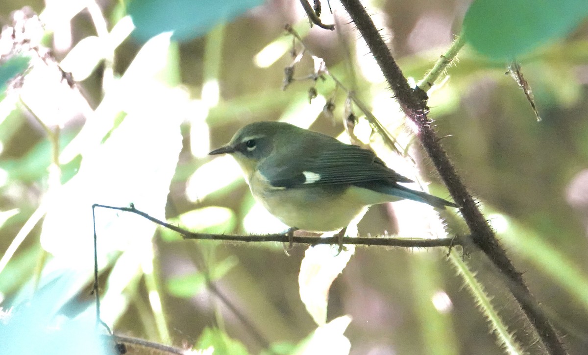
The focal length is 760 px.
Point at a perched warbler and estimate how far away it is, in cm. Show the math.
Position in the image: (314, 176)
Edge pixels: (210, 152), (455, 206)
Size in the image = sqrt((455 - 210)^2 + (206 - 152)^2) = 251 px
True size ≈ 13.4 cm
Distance = focal length * true size / size in the image = 760 * 13.4 / 251 = 40.6 cm
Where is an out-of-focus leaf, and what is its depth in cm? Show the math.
Position in the image: (120, 178)
Edge pixels: (64, 301), (167, 37)
Size in the image = sqrt((167 - 64)^2 + (301 - 37)^2) = 283 px
True size ≈ 13.3 cm
Distance = focal length * true size / size in the image = 760 * 13.3 / 283 = 35.7 cm
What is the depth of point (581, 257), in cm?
52.9
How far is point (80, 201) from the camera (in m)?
0.350
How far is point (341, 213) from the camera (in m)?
0.395
